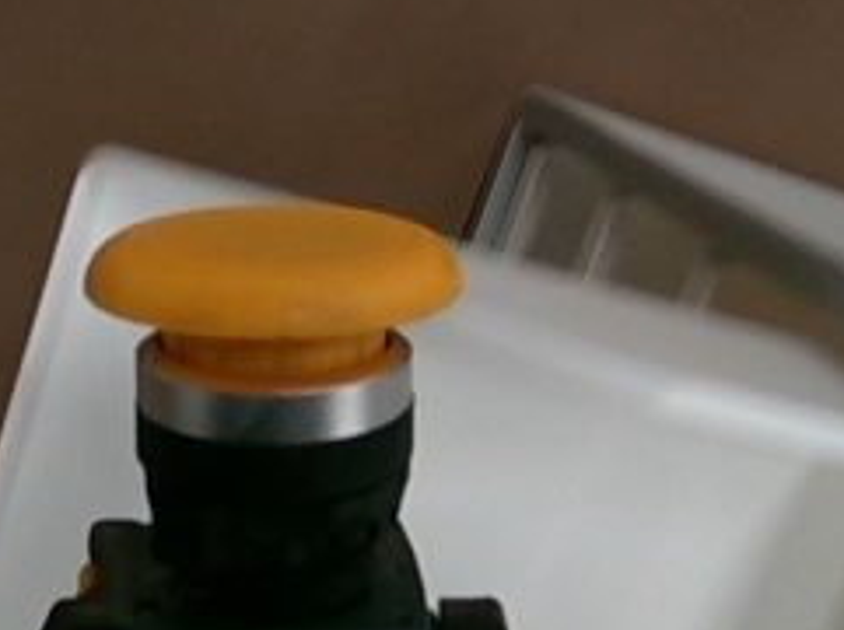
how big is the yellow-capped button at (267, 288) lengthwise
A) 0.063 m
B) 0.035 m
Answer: B
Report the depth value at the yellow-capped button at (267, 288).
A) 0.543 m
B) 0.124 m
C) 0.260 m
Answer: B
